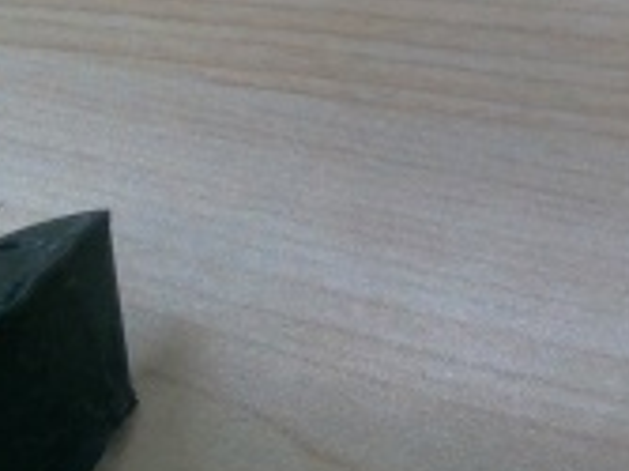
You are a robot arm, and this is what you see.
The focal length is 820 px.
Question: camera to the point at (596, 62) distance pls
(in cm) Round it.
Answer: 11 centimeters

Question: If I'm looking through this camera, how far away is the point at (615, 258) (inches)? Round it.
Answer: 4 inches

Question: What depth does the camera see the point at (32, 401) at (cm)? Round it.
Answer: 7 centimeters

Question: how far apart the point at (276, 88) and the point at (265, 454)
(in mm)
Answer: 50 millimeters

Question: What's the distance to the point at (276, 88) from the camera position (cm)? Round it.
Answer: 12 centimeters

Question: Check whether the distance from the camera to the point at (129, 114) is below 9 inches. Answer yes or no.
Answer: yes

